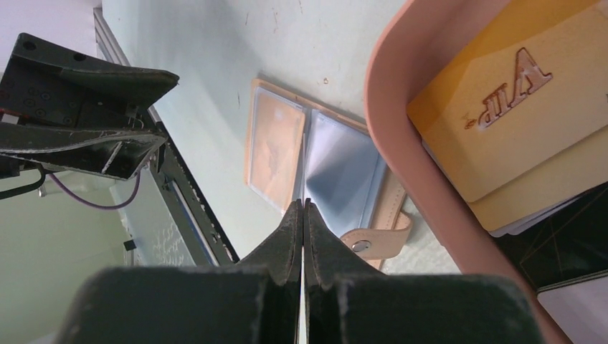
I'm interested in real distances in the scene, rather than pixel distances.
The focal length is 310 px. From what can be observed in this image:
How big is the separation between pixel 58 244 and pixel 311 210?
170.9 cm

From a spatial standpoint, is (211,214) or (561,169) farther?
(211,214)

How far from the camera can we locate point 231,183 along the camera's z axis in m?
0.342

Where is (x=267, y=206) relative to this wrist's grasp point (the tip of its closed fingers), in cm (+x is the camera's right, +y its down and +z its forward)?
(-3.6, 1.5, 14.6)

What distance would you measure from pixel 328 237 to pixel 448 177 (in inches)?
2.76

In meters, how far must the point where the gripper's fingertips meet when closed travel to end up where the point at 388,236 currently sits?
0.050

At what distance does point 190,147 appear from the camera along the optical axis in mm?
408

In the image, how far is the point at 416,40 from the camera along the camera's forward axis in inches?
4.98

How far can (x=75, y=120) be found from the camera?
0.260 m

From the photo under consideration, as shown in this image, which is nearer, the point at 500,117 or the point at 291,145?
the point at 500,117

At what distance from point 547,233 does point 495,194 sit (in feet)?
0.082

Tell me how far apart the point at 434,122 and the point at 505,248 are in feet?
0.204

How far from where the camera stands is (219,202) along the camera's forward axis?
1.232ft

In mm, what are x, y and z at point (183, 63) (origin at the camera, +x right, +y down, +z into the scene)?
(-147, -130, 368)

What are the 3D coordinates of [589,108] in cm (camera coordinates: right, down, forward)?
(9.0, -2.0, 9.7)

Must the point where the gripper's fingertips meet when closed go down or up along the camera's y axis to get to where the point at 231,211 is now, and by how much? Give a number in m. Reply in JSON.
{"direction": "down", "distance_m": 0.028}

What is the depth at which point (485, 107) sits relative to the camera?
0.121m

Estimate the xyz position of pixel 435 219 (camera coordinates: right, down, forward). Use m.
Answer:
(0.051, 0.019, 0.123)

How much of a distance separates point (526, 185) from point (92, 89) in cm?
31.9

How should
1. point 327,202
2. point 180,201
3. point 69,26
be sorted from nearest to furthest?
point 327,202 → point 180,201 → point 69,26

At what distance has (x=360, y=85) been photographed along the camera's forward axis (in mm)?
187

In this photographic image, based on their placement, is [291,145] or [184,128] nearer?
[291,145]

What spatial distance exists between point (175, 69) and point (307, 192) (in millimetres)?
272

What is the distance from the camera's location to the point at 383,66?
13.0cm

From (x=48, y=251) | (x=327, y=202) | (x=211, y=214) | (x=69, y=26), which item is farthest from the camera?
(x=48, y=251)

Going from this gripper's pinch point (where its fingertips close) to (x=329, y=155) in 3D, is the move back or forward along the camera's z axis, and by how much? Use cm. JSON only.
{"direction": "forward", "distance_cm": 6.7}

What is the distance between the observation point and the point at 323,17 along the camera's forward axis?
0.197 metres
